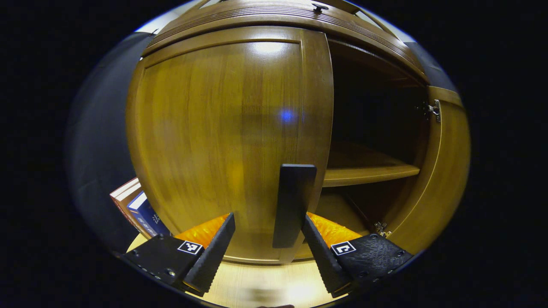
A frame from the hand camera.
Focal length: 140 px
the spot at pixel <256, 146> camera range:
0.130 m
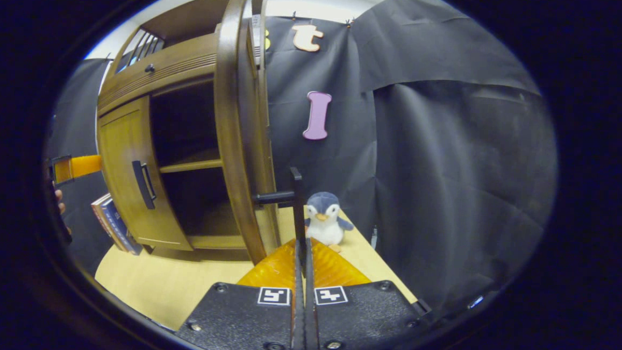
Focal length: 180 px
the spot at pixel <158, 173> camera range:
0.298 m
